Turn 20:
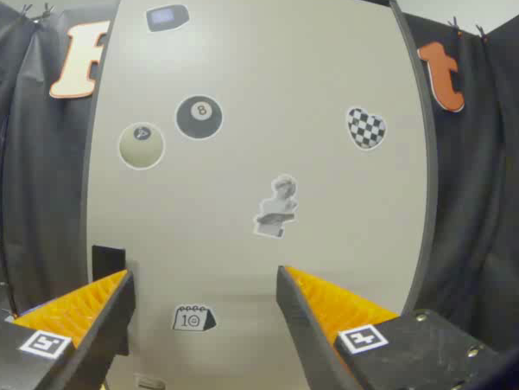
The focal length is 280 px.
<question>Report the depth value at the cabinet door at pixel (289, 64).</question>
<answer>0.198 m.</answer>
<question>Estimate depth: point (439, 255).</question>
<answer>0.790 m.</answer>
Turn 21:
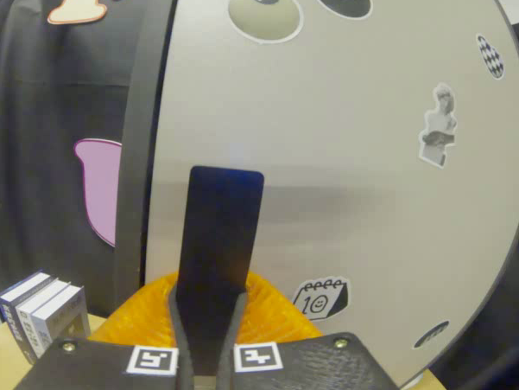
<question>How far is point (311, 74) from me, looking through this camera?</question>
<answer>0.135 m.</answer>
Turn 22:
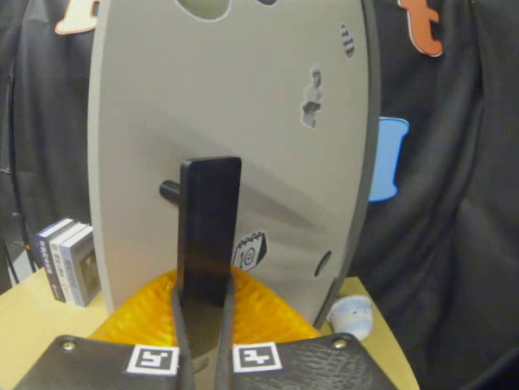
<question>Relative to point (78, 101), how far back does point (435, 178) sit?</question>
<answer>0.294 m.</answer>
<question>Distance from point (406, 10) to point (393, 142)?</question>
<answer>0.542 m.</answer>
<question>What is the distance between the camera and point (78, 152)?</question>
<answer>0.630 m.</answer>
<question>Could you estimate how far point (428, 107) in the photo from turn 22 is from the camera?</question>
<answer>0.810 m.</answer>
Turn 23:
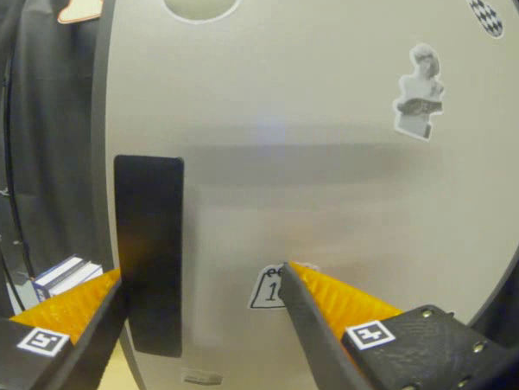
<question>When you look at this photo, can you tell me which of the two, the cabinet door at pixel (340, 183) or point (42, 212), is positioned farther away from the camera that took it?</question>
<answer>Point (42, 212).</answer>
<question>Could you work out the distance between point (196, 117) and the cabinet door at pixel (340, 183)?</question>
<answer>0.079 m.</answer>
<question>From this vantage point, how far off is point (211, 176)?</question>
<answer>0.133 m.</answer>
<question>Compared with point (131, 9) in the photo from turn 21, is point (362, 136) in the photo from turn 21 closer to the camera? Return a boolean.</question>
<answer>True</answer>
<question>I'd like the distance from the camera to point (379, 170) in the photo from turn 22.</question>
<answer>0.894 m.</answer>
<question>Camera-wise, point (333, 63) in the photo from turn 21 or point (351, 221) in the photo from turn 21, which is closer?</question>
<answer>Point (333, 63) in the photo from turn 21.</answer>
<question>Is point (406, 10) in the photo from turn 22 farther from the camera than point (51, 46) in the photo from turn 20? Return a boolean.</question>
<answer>True</answer>
